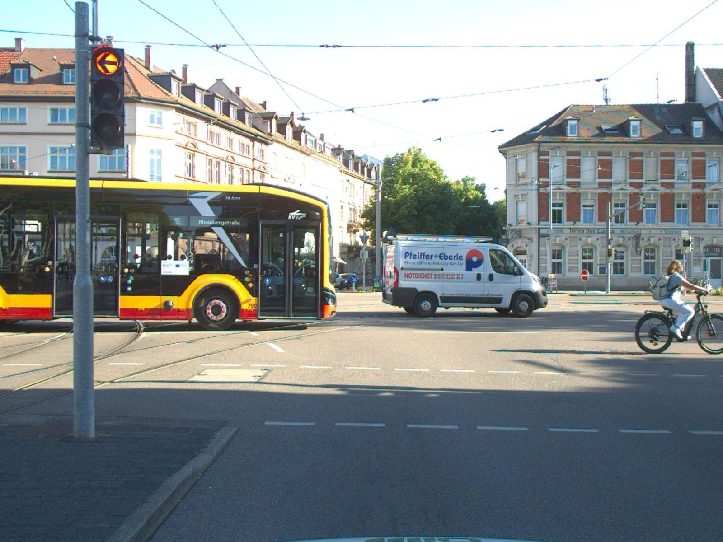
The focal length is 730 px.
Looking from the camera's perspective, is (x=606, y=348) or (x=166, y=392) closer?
(x=166, y=392)

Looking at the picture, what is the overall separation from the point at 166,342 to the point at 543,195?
47.4 m

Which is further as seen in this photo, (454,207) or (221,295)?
(454,207)

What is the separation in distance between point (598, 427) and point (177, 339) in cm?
965

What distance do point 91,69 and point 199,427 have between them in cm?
312

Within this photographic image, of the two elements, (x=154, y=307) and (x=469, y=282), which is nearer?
(x=154, y=307)

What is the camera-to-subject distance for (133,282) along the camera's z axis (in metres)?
16.3

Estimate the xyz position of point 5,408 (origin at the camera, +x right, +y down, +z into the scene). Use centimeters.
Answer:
(-358, 132, 748)

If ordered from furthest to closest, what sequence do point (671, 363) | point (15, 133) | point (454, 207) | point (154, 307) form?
point (454, 207) → point (15, 133) → point (154, 307) → point (671, 363)

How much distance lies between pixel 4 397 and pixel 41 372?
200cm

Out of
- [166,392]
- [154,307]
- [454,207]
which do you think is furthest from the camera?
[454,207]

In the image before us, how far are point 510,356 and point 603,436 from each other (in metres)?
5.60

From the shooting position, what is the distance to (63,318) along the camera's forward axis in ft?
53.1

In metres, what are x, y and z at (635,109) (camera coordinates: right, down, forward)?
(23.44, -13.22, 61.63)

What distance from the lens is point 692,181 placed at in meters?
57.3

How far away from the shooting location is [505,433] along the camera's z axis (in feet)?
22.3

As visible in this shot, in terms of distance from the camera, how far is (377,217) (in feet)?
202

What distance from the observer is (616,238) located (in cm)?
5732

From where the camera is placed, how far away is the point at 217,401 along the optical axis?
7.98 m

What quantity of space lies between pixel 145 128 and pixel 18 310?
4441cm

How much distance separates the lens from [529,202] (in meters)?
57.8

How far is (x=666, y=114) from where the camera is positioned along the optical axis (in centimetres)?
6085

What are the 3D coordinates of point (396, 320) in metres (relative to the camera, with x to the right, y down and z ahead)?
(0.95, 1.29, 20.17)
